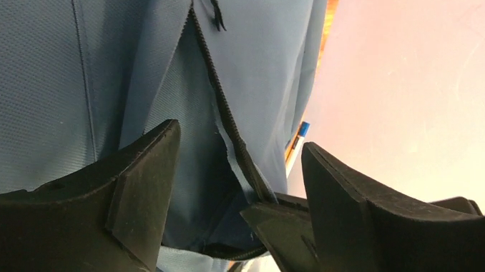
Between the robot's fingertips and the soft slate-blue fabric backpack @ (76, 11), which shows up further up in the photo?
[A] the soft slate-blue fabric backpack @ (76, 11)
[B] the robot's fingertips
[A] the soft slate-blue fabric backpack @ (76, 11)
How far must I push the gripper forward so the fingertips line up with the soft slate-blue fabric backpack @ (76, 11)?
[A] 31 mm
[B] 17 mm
[B] 17 mm
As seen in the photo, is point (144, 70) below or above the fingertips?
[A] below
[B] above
[B] above
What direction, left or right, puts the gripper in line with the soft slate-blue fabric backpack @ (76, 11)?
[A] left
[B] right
[A] left
